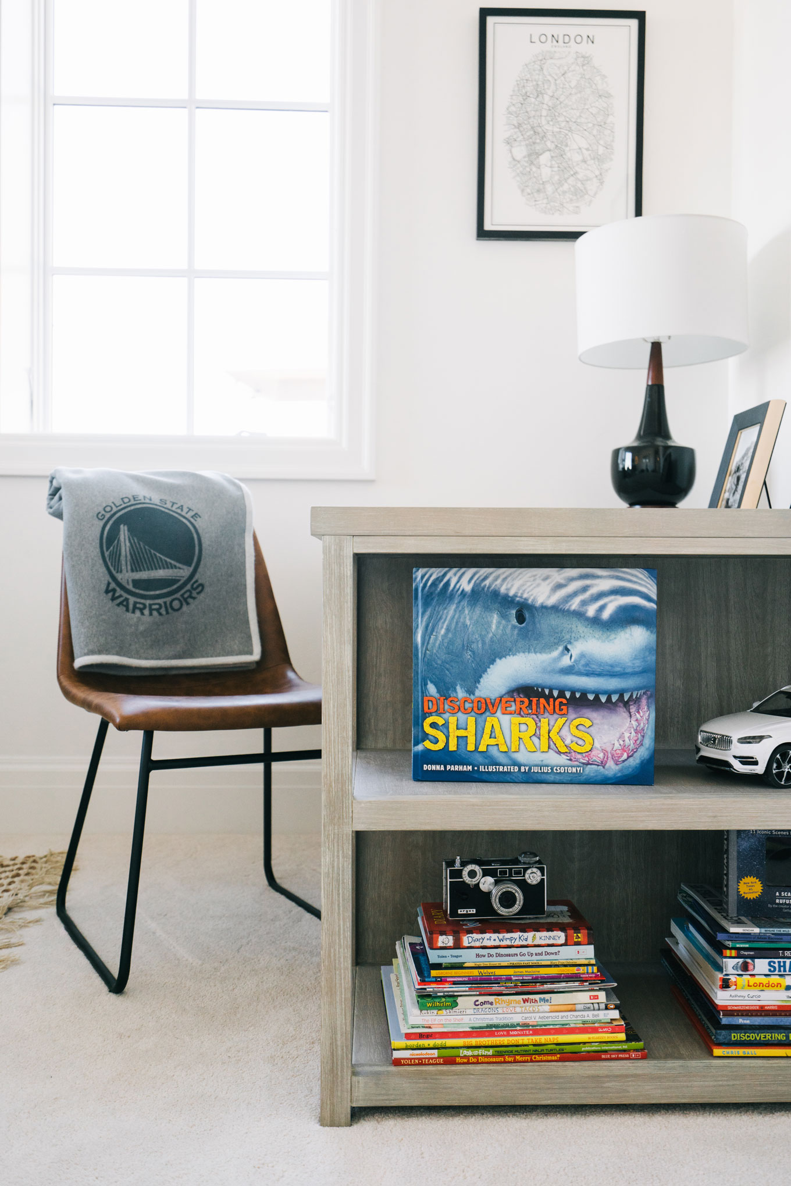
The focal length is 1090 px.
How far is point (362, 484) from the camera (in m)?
2.19
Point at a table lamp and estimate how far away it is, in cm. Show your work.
Position in the image: (661, 326)
Edges: (647, 504), (670, 215)
Size in the image = sqrt((670 - 647)**2 + (504 - 215)**2) = 290 px
Actual size ~ 44.0 cm
Distance = focal length * actual size / size in the image = 1090 * 44.0 / 290 = 165.4 cm
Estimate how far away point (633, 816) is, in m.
1.21
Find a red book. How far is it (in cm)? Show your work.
Position in the image: (526, 1057)
Edges: (392, 1061), (647, 1054)
Size in the image = sqrt((647 - 392)**2 + (1061 - 1054)**2) = 255 px
Actual size ~ 29.2 cm
Distance = focal length * actual size / size in the image = 1090 * 29.2 / 255 = 124.8 cm
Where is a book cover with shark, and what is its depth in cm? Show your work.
Position in the image: (534, 675)
Edges: (413, 675), (655, 675)
Size in the image = 655 - 413 = 242 px
Actual size ~ 28.0 cm
Distance = focal length * actual size / size in the image = 1090 * 28.0 / 242 = 126.1 cm
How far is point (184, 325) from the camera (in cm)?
231.7
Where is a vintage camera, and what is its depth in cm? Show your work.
Position in the image: (495, 887)
Edges: (442, 890), (545, 885)
Size in the image = sqrt((545 - 442)**2 + (890 - 885)**2) = 103 px
Actual size ~ 12.5 cm
Distance = focal length * actual size / size in the image = 1090 * 12.5 / 103 = 132.3 cm
